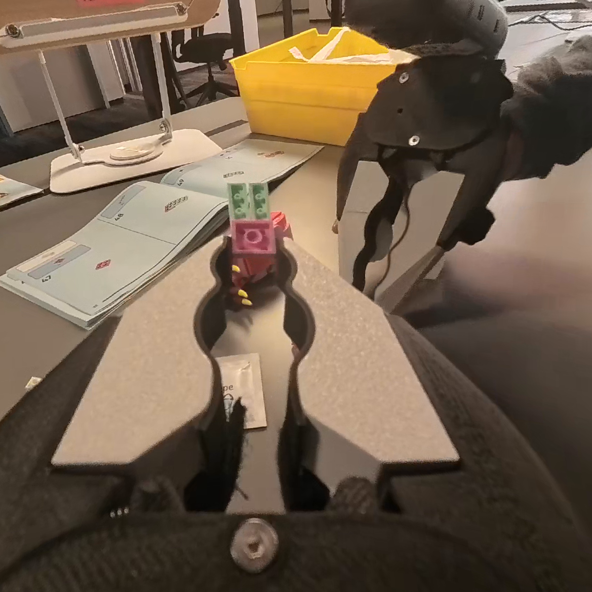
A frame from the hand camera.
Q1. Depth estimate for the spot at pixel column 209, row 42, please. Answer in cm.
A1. The spot at pixel column 209, row 42 sits about 291.1 centimeters away.

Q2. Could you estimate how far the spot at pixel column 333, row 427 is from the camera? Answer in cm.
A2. It's about 7.1 centimeters away.

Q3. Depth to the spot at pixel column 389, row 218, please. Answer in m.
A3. 0.271 meters or so.

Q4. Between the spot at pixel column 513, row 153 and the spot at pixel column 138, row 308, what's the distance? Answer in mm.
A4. The distance is about 251 millimeters.

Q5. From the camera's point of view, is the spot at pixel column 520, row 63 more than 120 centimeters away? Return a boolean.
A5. False

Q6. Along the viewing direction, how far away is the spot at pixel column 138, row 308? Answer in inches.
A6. Estimated at 3.7 inches.

